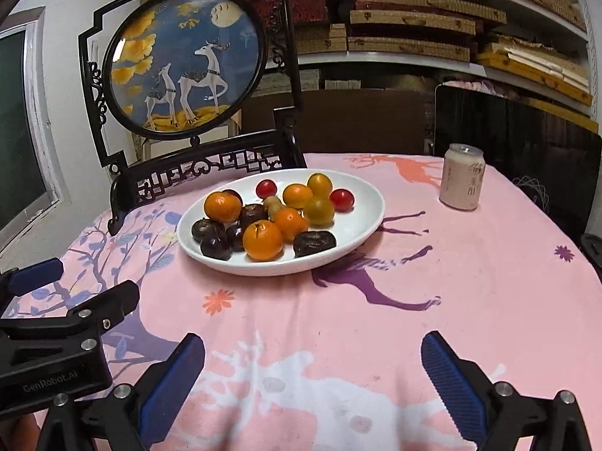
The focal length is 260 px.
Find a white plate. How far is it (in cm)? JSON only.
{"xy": [352, 226], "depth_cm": 30.8}
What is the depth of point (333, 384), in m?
0.166
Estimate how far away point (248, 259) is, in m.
0.271
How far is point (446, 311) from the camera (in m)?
0.204
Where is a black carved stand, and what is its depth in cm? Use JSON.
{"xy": [139, 184], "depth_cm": 42.4}
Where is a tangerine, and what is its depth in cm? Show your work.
Position in the image: (262, 238)
Edges: (242, 243), (282, 237)
Apparent size = √((282 − 242)² + (243 − 237)²) = 40 px
Actual size ≈ 4.0 cm
Depth = focal length × actual size ÷ apparent size = 260 × 4.0 ÷ 40 = 26.0 cm
